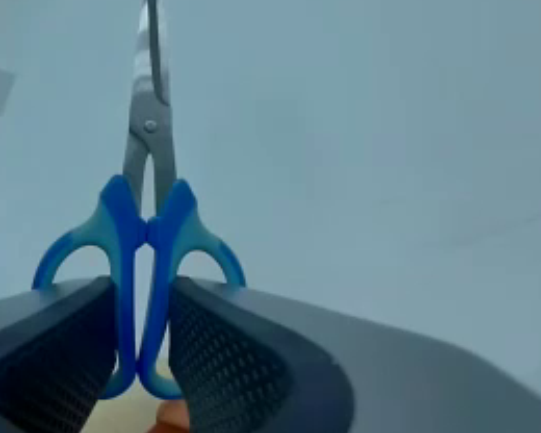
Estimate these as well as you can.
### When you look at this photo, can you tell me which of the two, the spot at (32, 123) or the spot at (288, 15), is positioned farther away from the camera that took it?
the spot at (32, 123)

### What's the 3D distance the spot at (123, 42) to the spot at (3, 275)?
roughly 1.006 metres

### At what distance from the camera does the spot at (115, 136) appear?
roughly 0.656 metres

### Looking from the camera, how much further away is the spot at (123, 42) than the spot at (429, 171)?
roughly 0.156 metres

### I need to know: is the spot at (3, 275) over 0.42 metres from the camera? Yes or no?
yes

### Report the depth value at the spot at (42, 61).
roughly 0.743 metres

